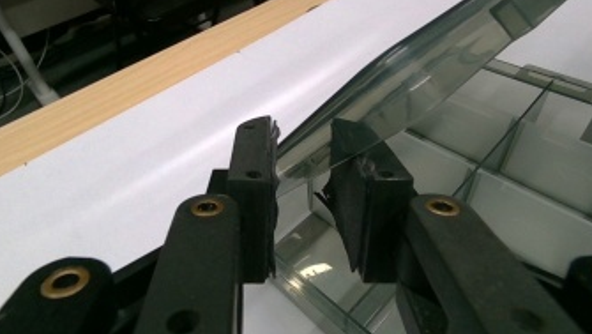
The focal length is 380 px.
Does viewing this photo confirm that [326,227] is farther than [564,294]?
Yes

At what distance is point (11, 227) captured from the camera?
0.228 meters

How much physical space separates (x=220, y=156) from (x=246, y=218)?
0.605ft

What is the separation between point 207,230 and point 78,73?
1807 mm

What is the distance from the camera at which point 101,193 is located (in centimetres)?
24.3

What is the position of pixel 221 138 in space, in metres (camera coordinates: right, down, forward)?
(-0.053, -0.020, 0.273)

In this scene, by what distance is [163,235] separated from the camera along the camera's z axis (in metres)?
0.219

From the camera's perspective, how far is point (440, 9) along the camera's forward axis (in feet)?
1.278

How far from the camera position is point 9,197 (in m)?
0.245

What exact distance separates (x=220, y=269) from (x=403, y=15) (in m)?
0.387

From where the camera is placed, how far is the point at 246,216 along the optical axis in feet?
0.270

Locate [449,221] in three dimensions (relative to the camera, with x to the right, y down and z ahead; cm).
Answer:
(2.8, 1.0, 7.2)

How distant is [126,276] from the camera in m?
0.066

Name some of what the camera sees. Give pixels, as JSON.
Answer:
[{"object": "smoke-grey transparent plastic lid", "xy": [433, 52]}]

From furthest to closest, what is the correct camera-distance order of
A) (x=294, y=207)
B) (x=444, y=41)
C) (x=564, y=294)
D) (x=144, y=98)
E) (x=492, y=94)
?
(x=144, y=98), (x=492, y=94), (x=294, y=207), (x=444, y=41), (x=564, y=294)

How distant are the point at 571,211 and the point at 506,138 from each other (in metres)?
0.057

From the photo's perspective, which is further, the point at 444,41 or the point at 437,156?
the point at 437,156

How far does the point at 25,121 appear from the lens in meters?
0.335
